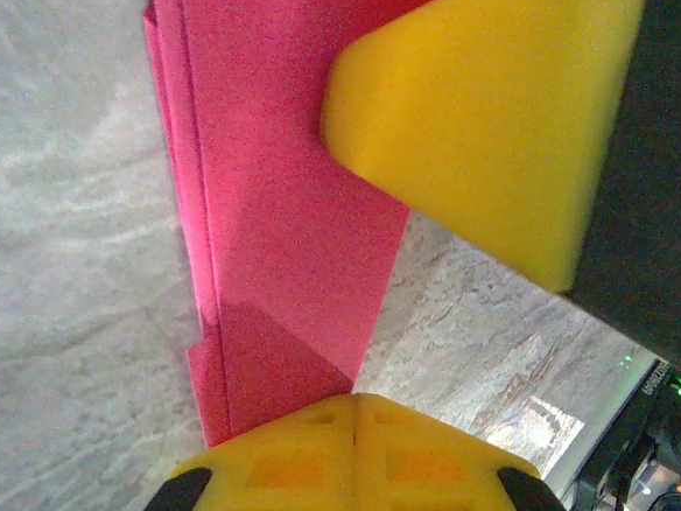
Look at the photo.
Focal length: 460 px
Query: From where the camera is, is the spot at pixel (505, 366) the more distant one compared to the spot at pixel (399, 305)?
Result: yes
Query: What's the distance from my viewpoint to the spot at pixel (526, 330) (cm)? Answer in a sentence.
Result: The z-distance from the camera to the spot at pixel (526, 330) is 14.4 centimetres.
Query: What's the camera's distance to the spot at pixel (365, 452) (cm)? Answer in a sentence.
Result: The distance between the lens and the spot at pixel (365, 452) is 6.8 centimetres.
Query: Find the depth of the spot at pixel (443, 343). Use cm. Answer in a sentence.
Result: The spot at pixel (443, 343) sits 11.3 centimetres from the camera.
Query: From the camera, how far is the spot at pixel (287, 369) (cm)? Answer in a sentence.
Result: The depth of the spot at pixel (287, 369) is 7.8 centimetres.
